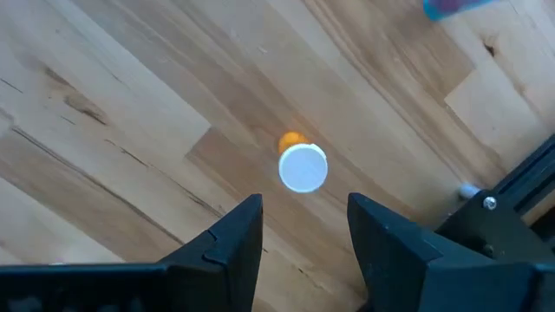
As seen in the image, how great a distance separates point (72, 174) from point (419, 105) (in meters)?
0.259

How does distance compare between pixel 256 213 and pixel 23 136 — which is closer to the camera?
pixel 256 213

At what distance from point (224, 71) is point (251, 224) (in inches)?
5.54

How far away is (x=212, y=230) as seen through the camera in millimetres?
74

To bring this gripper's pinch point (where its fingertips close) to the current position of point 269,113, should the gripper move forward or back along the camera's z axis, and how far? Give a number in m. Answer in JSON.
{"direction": "forward", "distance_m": 0.092}

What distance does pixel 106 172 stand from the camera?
0.204 m

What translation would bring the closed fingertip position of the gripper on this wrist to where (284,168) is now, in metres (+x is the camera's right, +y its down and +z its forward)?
(-0.010, -0.012, 0.039)

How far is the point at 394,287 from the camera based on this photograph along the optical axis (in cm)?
7.2

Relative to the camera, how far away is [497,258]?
0.683 ft

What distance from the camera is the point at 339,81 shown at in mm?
198

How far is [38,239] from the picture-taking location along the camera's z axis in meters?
0.214

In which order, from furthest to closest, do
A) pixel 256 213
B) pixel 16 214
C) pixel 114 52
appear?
pixel 16 214 > pixel 114 52 > pixel 256 213

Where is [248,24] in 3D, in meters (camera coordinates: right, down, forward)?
(-0.023, -0.088, 0.186)

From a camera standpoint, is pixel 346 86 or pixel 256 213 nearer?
pixel 256 213

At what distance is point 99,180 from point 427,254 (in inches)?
8.69

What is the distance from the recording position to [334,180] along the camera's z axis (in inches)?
8.51

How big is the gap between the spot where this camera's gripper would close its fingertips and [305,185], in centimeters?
4.1

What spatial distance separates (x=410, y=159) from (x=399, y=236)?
0.163 metres

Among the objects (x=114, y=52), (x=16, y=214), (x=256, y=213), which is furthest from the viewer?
(x=16, y=214)

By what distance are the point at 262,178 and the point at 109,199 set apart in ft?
0.380

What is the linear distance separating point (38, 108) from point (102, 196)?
0.073 m

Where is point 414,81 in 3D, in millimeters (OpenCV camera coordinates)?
(95, -54, 201)

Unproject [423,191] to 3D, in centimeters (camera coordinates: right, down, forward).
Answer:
(11.2, 2.7, 22.3)

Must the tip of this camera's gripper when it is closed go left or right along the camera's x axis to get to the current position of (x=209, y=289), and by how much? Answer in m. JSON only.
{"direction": "left", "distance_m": 0.023}

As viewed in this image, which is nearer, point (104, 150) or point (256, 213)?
point (256, 213)

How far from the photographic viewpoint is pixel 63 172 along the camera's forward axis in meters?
0.202

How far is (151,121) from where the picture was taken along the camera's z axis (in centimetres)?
19.7
